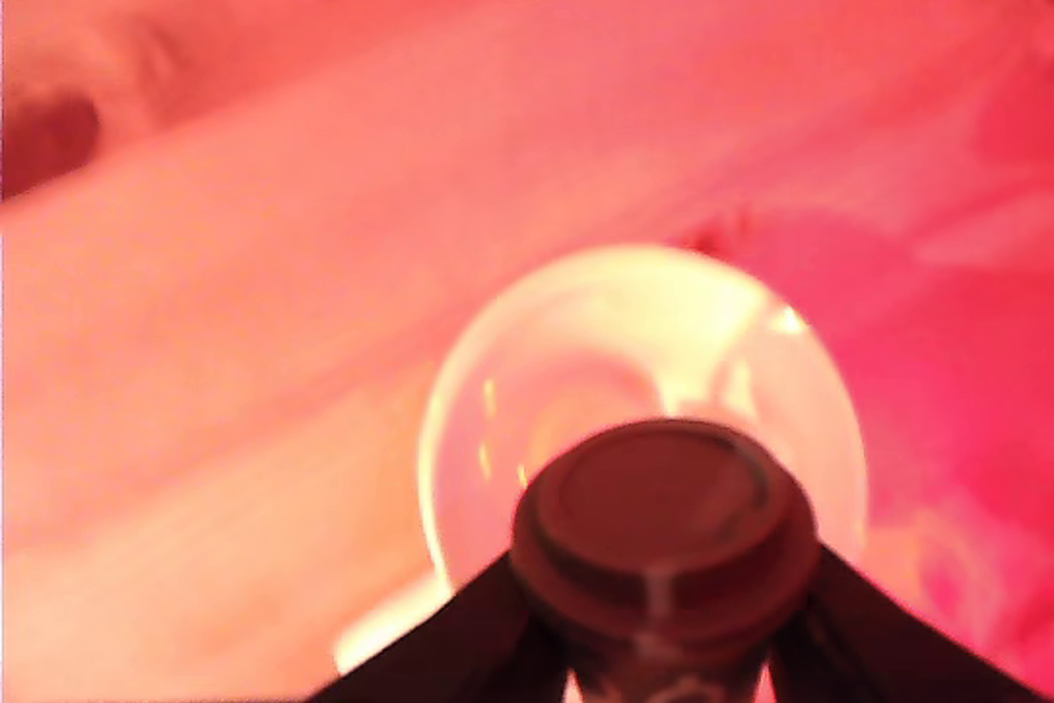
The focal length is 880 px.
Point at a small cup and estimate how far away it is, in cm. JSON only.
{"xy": [666, 535], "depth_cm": 8.8}
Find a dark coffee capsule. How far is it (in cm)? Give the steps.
Position in the image: (664, 595)
Opposite edges: (567, 648), (813, 525)
Size in pixels = √((813 - 567)² + (648 - 525)²) = 275 px
Real size ≈ 2.9 cm
Depth = focal length · real size / size in pixels = 880 · 2.9 / 275 = 9.3 cm
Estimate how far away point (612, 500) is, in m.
0.09
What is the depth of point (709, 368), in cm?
18.6
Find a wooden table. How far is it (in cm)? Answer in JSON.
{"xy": [292, 253], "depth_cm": 24.9}
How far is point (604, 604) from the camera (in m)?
0.09
